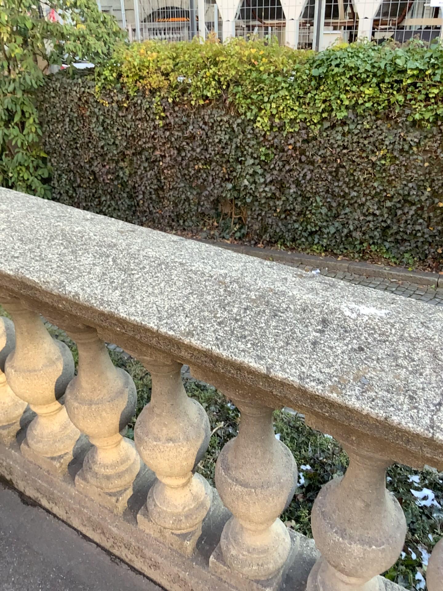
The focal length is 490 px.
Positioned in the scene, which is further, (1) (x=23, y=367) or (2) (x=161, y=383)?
(1) (x=23, y=367)

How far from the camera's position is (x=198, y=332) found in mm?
841

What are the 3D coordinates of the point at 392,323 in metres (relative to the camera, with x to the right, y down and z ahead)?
(0.29, 0.06, 0.84)

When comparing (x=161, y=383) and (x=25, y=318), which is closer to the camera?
(x=161, y=383)

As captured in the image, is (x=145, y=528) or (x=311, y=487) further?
(x=311, y=487)

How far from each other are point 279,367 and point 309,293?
0.68 feet

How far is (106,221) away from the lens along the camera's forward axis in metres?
1.22

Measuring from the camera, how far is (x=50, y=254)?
108cm

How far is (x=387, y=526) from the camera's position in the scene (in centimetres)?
101

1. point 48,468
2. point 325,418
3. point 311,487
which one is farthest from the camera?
point 311,487

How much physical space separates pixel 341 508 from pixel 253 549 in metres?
0.37

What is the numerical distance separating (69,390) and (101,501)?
1.33 feet

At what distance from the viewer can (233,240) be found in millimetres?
1211

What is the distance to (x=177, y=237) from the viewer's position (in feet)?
3.79

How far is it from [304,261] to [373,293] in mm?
198

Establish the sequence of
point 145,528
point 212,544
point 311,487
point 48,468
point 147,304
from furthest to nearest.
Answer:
point 311,487 → point 48,468 → point 145,528 → point 212,544 → point 147,304

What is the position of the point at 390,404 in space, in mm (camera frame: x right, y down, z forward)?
(239, 162, 693)

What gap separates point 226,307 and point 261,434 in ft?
1.21

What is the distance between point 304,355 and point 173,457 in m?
0.62

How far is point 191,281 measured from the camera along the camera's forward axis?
3.17 ft

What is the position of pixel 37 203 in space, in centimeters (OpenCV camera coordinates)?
(-49, -23, 130)

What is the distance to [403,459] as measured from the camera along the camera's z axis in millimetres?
802

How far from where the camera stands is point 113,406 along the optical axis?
4.48 ft
